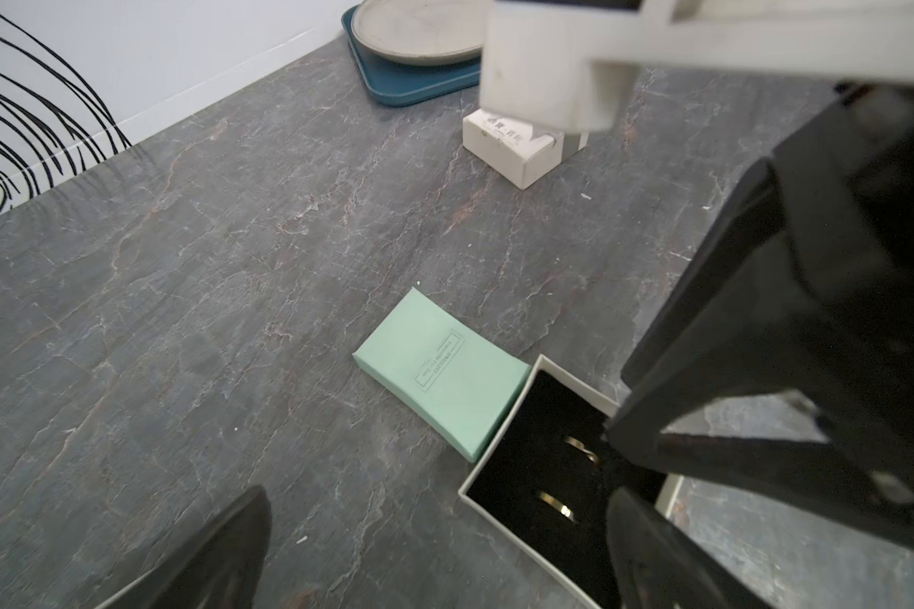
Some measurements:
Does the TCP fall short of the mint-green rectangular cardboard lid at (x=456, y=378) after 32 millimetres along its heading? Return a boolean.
True
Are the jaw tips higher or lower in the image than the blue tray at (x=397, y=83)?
Lower
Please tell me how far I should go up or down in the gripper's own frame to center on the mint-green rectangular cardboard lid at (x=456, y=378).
Down 25 millimetres
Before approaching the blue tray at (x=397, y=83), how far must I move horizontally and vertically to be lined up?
Left 44 millimetres / up 111 millimetres
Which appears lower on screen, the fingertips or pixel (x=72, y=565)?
Pixel (x=72, y=565)
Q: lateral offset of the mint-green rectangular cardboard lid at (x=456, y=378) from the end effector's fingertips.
Right 8 millimetres
